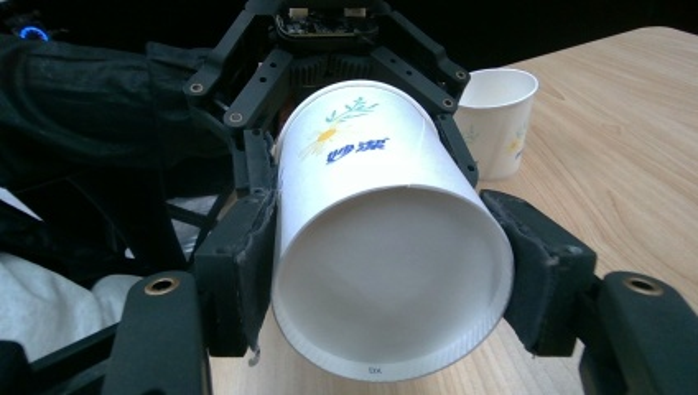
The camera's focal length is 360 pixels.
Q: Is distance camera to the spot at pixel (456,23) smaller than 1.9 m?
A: Yes.
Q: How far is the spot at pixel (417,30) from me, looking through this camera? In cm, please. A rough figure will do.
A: Approx. 18 cm.
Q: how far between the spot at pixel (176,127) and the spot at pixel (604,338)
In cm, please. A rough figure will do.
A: Approx. 32 cm.
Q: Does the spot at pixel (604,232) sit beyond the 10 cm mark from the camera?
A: Yes.
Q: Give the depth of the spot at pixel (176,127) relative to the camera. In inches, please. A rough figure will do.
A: Approx. 12 in.
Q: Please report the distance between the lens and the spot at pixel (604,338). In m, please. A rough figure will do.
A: Approx. 0.06 m.
